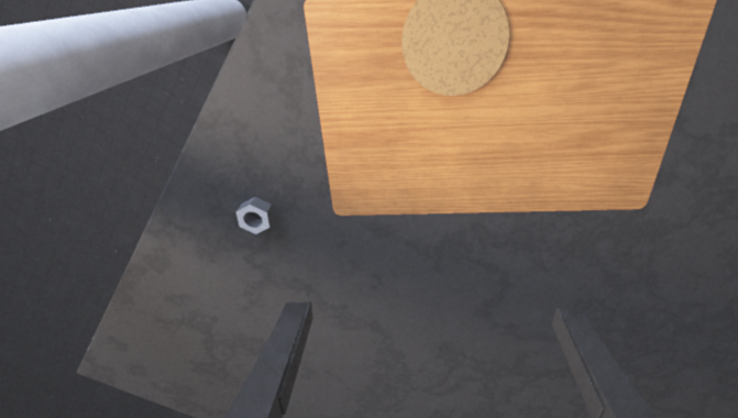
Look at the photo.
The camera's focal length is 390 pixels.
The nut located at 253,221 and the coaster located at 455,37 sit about 27.6 centimetres from each other.
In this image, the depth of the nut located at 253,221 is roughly 43.4 centimetres.
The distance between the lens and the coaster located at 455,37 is 32.2 centimetres.
